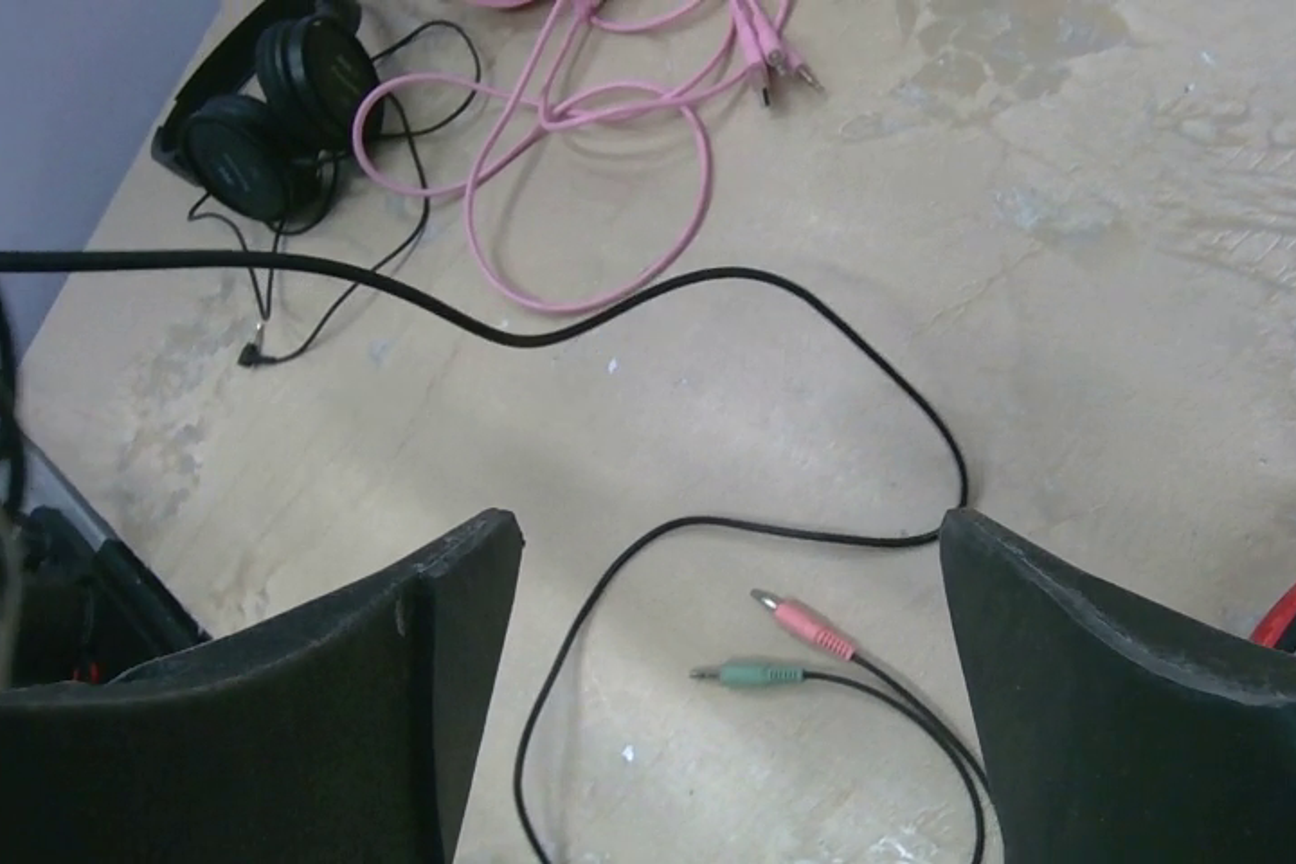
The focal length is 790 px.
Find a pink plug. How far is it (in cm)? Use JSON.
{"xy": [798, 620], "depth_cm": 28.8}
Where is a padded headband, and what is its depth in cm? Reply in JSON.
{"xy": [225, 71], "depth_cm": 52.5}
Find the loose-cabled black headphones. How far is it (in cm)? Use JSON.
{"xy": [236, 143], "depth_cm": 42.7}
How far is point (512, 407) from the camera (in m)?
0.38
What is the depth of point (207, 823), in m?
0.06
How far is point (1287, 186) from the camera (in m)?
0.26
